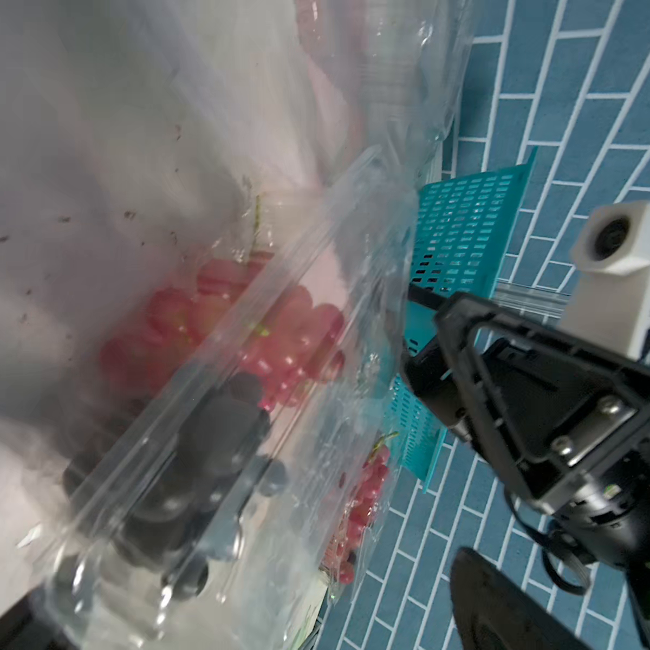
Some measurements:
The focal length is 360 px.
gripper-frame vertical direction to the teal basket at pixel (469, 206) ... up
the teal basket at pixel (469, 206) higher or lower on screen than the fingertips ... higher
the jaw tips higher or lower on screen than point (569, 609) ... higher
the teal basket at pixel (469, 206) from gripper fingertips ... 36.7 centimeters
